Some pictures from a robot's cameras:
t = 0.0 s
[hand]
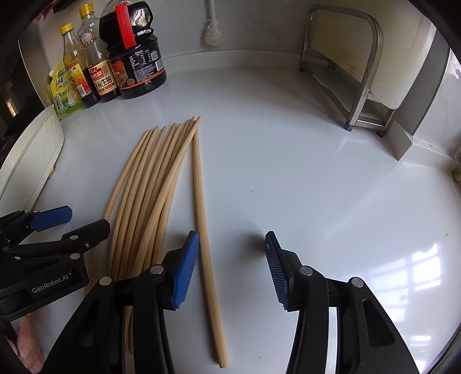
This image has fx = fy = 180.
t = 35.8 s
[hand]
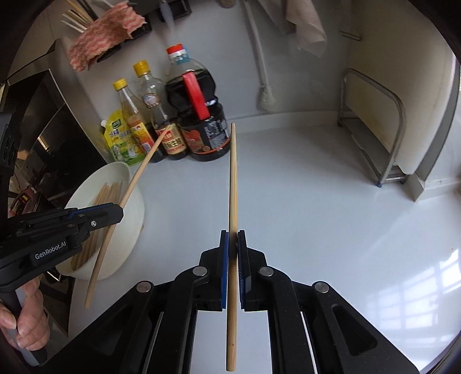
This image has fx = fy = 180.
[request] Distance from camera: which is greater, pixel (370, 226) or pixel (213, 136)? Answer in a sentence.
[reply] Checking pixel (370, 226) against pixel (213, 136), the farther from the camera turns out to be pixel (213, 136).
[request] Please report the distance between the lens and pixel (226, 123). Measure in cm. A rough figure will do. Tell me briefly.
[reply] In camera coordinates, pixel (226, 123) has a depth of 36 cm.
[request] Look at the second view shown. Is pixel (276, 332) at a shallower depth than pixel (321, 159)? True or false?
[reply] True
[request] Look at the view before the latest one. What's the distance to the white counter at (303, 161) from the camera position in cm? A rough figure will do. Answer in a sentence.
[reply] The range from the camera to the white counter at (303, 161) is 16 cm.
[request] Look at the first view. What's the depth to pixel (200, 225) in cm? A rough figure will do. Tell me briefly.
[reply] The scene depth at pixel (200, 225) is 13 cm.
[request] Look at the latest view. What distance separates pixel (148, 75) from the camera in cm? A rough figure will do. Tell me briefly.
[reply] The depth of pixel (148, 75) is 27 cm.
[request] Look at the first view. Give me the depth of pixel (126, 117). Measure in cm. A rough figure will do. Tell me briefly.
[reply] Along the camera's viewing axis, pixel (126, 117) is 23 cm out.
